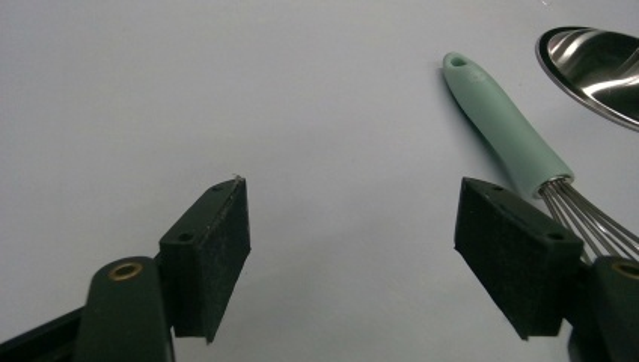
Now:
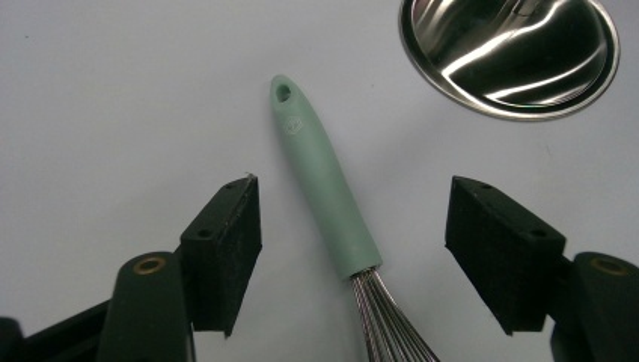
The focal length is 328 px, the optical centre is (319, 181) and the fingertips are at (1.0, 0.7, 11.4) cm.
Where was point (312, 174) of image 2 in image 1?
[493, 108]
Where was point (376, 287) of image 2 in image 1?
[568, 189]
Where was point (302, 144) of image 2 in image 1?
[484, 89]
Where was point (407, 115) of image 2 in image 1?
[554, 110]
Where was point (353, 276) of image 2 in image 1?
[544, 184]
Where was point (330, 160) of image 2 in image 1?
[508, 101]
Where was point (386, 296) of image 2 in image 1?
[580, 196]
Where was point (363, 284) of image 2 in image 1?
[556, 188]
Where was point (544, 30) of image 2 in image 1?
out of view
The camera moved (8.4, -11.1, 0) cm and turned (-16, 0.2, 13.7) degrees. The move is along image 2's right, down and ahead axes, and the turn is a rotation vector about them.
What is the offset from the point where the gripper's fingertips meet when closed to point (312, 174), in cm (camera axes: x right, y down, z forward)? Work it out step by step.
Match in image 1: (493, 108)
Lens distortion: small
Without the rotation = (493, 108) rotated by (16, -0.2, -13.7) degrees = (477, -43)
Shift in y = -43 - 174 = -217 px
Pixels from centre = -43 - 181 = -224 px
Depth = (focal length · move down - pixels from centre · move ahead) / shift = (328 · (-11.1) - (-224) · 0) / (-217) = (-3640.8 - 0) / (-217) = -3640.8 / (-217) = 16.8 cm
Right of the camera = (x - centre x) · depth / focal length = (312 - 319) · 16.8 / 328 = -0.4 cm
Down from the camera = (y - centre y) · depth / focal length = (174 - 181) · 16.8 / 328 = -0.4 cm
From the fingertips = (right, down, depth) - fingertips = (-0.4, -0.4, 16.8) - (1.0, 0.7, 11.4) = (-1.4, -1.1, 5.4) cm
Would closing now pinch that exact spot? no
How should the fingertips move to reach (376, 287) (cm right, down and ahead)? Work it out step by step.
Match in image 1: (568, 189)
Lens distortion: small
Without the rotation = (568, 189) rotated by (16, -0.2, -13.7) degrees = (564, 33)
Shift in y = 33 - 287 = -254 px
Pixels from centre = 33 - 181 = -148 px
Depth = (focal length · move down - pixels from centre · move ahead) / shift = (328 · (-11.1) - (-148) · 0) / (-254) = (-3640.8 - 0) / (-254) = -3640.8 / (-254) = 14.3 cm
Right of the camera = (x - centre x) · depth / focal length = (376 - 319) · 14.3 / 328 = 2.5 cm
Down from the camera = (y - centre y) · depth / focal length = (287 - 181) · 14.3 / 328 = 4.6 cm
From the fingertips = (right, down, depth) - fingertips = (2.5, 4.6, 14.3) - (1.0, 0.7, 11.4) = (1.5, 3.9, 2.9) cm
Would closing now pinch that exact spot? no
